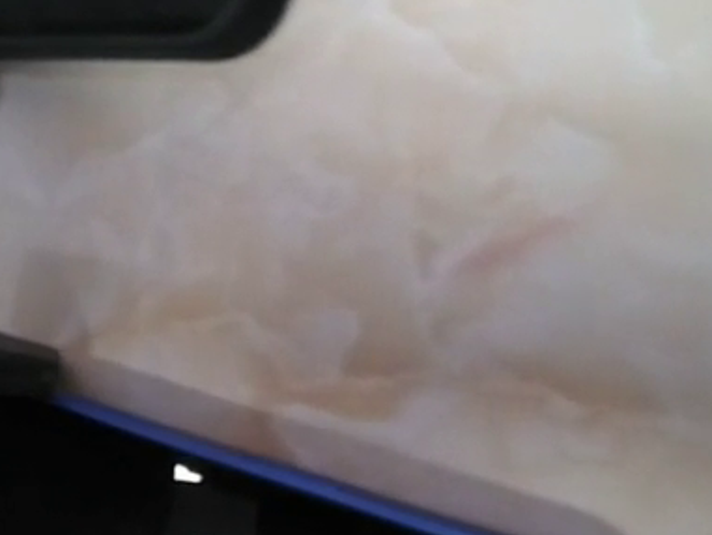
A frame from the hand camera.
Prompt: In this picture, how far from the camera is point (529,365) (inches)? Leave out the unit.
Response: 5.2

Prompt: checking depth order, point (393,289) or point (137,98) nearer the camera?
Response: point (393,289)

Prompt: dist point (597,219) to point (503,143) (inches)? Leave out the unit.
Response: 0.7

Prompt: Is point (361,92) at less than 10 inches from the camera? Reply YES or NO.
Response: YES

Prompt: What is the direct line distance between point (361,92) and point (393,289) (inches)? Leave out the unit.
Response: 1.3

